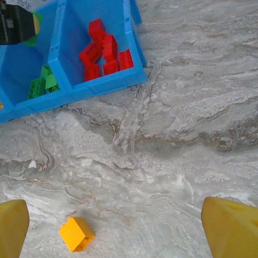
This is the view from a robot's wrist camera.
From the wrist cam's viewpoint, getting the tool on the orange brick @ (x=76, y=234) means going down.
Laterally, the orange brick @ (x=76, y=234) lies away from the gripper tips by 0.056 m left.
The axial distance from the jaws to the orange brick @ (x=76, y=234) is 0.145 m.
